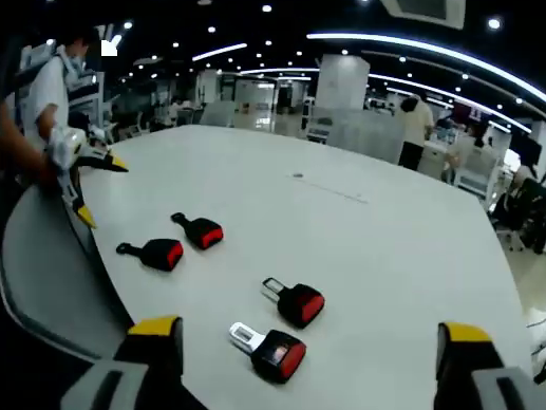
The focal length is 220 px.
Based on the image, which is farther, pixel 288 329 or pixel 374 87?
pixel 374 87

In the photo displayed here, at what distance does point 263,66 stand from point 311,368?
7.408 metres

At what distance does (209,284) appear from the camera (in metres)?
0.306

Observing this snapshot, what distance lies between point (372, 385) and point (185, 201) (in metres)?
0.546

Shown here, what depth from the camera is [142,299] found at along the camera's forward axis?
26.6 centimetres

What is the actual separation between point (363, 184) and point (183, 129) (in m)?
1.717

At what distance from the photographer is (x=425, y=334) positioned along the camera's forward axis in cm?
21.4

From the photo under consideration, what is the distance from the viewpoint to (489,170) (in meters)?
1.501

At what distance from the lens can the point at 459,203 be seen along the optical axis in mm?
666

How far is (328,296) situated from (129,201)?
1.887 feet

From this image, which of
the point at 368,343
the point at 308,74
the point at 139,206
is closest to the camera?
the point at 368,343

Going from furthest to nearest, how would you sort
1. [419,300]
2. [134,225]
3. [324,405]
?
[134,225]
[419,300]
[324,405]

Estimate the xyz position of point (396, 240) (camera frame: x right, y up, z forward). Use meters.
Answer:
(0.264, -0.073, 0.423)

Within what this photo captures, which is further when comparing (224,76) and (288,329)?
(224,76)

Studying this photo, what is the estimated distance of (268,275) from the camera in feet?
1.082

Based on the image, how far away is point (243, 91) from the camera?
5.494 m

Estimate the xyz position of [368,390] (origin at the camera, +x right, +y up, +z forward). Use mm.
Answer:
(95, -197, 160)

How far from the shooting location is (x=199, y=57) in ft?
17.220

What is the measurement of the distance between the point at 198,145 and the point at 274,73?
6.137 m

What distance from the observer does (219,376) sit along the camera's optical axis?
0.596ft

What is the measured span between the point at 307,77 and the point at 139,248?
674.4cm

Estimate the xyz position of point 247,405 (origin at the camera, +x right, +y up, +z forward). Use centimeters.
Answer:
(-3.3, -19.4, 15.4)

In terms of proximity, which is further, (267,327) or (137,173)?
(137,173)
